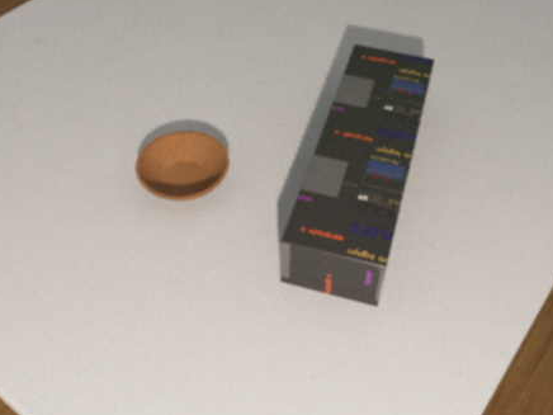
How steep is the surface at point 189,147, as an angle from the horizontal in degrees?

46

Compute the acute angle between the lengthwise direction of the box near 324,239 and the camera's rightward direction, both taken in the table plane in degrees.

73

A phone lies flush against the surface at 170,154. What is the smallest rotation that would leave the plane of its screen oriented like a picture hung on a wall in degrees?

46

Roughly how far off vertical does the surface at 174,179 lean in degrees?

90

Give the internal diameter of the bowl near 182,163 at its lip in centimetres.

7.6

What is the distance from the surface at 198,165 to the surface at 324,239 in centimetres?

17.1

